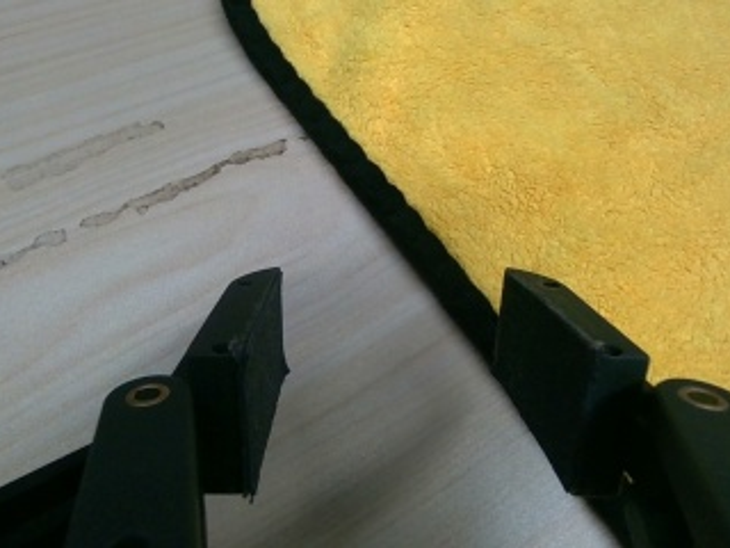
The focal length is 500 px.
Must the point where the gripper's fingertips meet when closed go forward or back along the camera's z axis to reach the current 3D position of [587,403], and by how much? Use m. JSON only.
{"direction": "back", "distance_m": 0.041}

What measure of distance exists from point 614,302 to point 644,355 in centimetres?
7.2

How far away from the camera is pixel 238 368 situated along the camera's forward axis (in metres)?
0.070

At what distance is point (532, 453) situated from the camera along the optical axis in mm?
117

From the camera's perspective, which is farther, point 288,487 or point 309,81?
point 309,81

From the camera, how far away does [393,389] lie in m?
0.121

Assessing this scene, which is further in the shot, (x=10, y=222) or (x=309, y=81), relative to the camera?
(x=309, y=81)

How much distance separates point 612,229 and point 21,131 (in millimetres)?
177

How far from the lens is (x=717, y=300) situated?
141mm

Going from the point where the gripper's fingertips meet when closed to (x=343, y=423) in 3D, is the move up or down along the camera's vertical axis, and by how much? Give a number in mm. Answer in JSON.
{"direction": "down", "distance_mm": 28}

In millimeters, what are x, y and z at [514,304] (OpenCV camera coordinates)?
(28, 6, 95)

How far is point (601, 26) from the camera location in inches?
7.35

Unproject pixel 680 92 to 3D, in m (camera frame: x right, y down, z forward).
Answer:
(0.110, -0.063, 0.175)

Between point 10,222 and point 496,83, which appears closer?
point 10,222

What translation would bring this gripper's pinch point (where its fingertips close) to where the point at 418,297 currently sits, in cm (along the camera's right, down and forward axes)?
(0.8, -0.1, 1.8)

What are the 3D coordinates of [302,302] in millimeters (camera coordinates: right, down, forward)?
(-16, 7, 128)

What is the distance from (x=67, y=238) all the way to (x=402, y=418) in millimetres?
99

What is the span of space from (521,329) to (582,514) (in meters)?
0.051

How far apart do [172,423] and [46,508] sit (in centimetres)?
1.9

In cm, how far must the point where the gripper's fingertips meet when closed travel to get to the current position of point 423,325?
1.8

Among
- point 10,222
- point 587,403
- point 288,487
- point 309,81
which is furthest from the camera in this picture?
point 309,81

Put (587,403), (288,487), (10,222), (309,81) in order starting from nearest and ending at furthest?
(587,403) < (288,487) < (10,222) < (309,81)

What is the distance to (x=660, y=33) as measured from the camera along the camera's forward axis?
18.8 cm

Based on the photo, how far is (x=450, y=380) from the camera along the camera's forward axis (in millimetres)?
123

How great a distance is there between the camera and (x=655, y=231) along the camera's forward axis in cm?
14.8

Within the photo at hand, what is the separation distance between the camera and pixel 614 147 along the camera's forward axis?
16.1cm

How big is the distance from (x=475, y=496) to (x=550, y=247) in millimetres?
71
